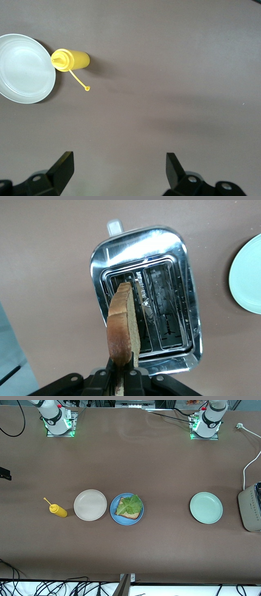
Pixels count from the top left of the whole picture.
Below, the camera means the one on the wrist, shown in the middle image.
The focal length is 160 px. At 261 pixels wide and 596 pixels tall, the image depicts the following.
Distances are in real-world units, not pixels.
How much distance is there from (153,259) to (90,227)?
24.9 centimetres

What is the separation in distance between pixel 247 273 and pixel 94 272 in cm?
36.2

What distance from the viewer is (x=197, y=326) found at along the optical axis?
0.818 ft

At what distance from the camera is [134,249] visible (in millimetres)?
226

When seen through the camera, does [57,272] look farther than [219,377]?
No

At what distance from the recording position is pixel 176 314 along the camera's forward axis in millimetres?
251

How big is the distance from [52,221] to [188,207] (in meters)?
0.332

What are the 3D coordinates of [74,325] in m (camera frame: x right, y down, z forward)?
(-0.167, 0.083, 0.479)

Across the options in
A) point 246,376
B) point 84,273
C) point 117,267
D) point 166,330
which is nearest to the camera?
point 117,267

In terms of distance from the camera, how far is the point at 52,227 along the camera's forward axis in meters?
0.411

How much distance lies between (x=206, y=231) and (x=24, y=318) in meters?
0.564

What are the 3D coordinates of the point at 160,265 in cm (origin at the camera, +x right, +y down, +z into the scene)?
(4.4, -4.8, 23.1)

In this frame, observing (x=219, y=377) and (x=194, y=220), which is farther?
(x=219, y=377)

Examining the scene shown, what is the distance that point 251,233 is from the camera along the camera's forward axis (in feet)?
1.190

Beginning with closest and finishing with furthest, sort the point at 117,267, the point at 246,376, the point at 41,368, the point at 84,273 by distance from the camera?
1. the point at 117,267
2. the point at 84,273
3. the point at 246,376
4. the point at 41,368

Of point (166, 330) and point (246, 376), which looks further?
point (246, 376)

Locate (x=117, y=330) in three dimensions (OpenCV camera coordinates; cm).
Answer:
(-1.1, 2.7, 13.5)

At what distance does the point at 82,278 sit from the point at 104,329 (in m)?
0.161

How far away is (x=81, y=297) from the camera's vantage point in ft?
1.483

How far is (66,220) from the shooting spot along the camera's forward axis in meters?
0.402

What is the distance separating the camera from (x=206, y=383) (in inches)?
19.01

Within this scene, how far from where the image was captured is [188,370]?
0.271 meters

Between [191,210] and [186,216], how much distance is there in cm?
1.6
